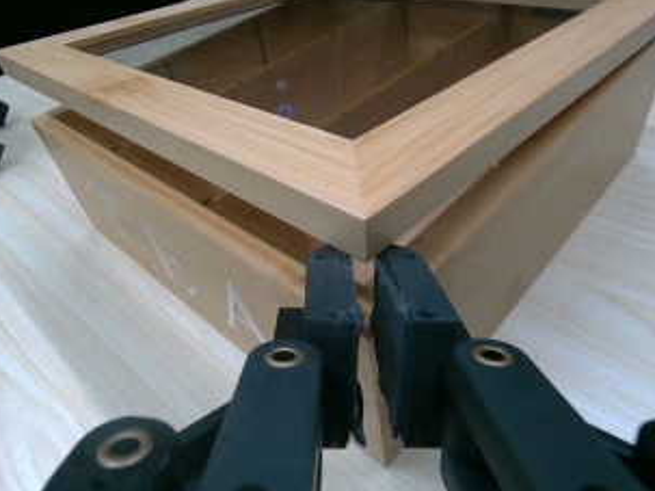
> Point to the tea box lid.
(x=219, y=126)
